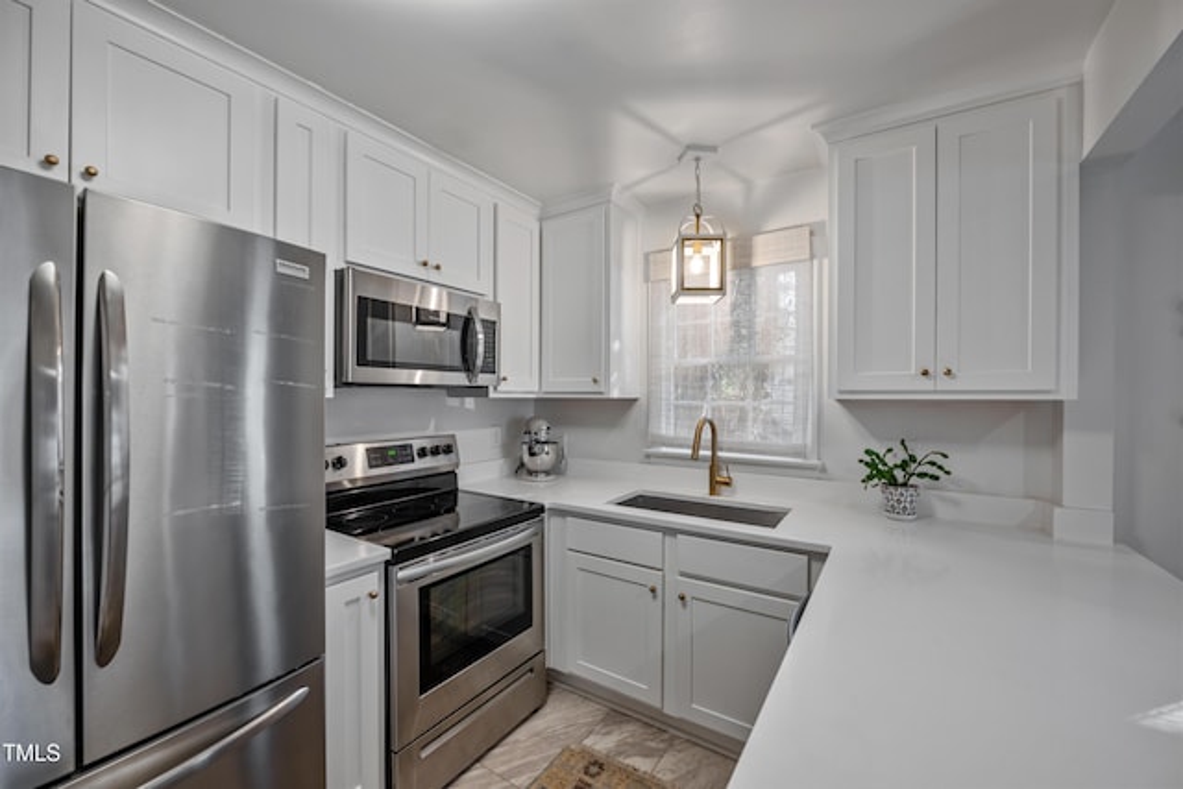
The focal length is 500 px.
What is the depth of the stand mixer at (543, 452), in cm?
275.0
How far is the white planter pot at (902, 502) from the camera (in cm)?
193.6
